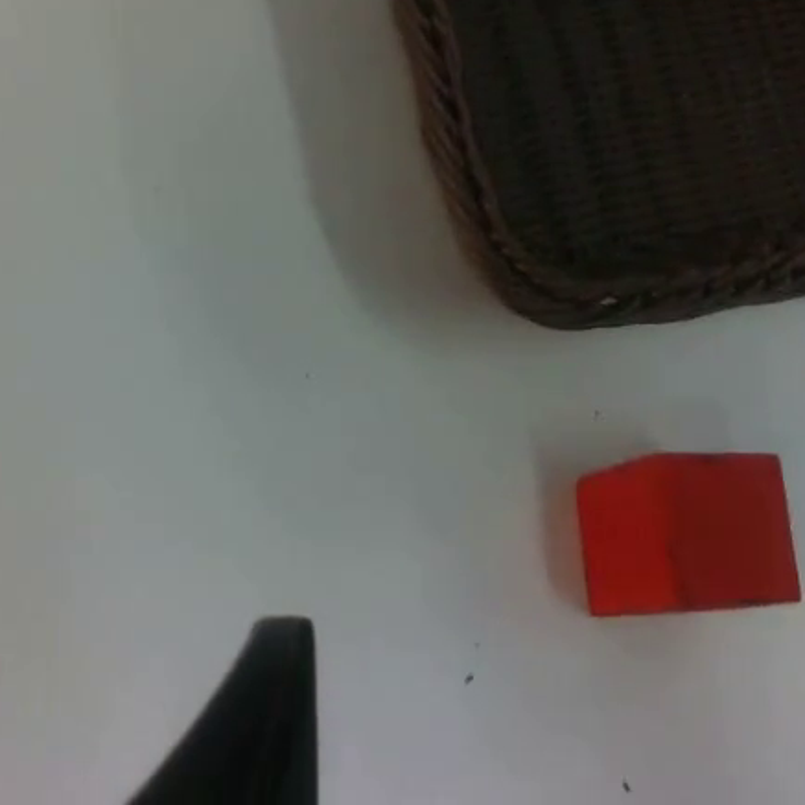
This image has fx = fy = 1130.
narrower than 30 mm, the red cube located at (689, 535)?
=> No
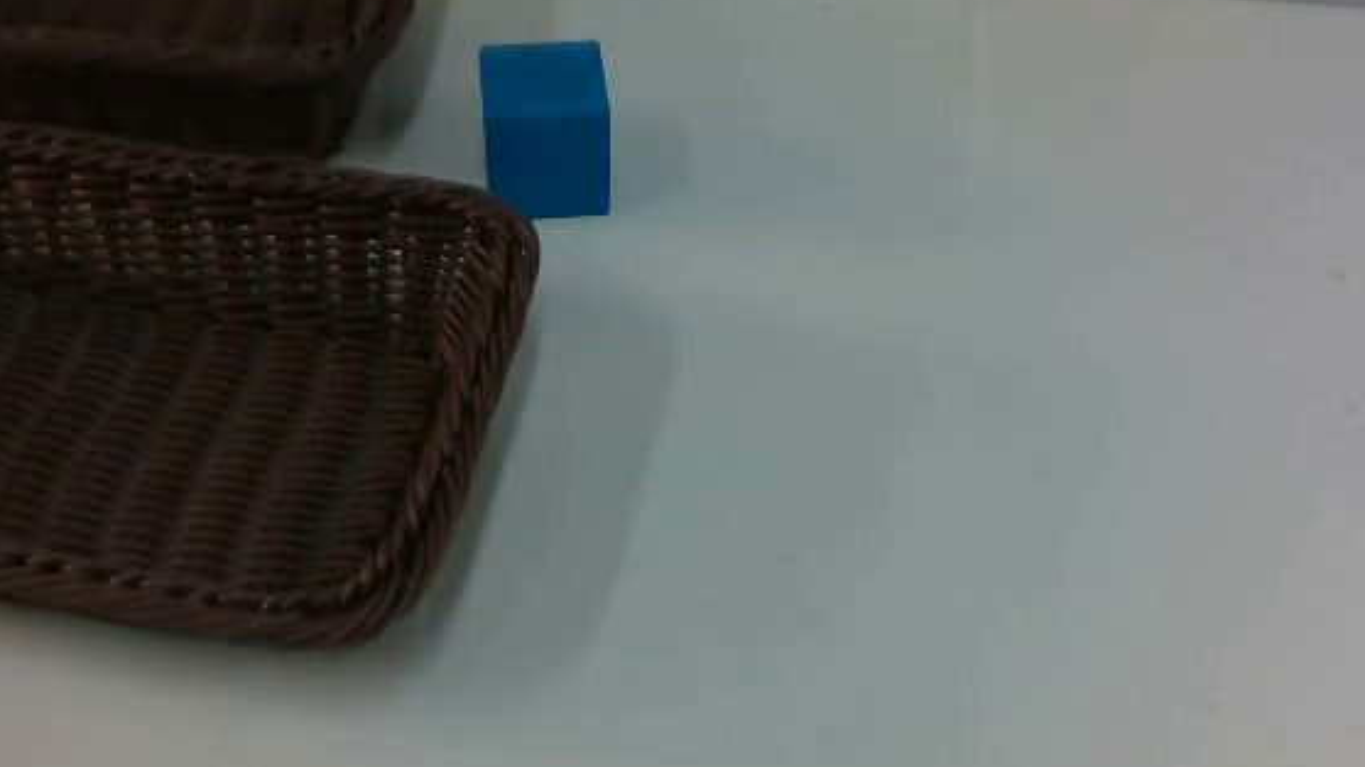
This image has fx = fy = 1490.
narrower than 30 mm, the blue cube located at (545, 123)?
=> No
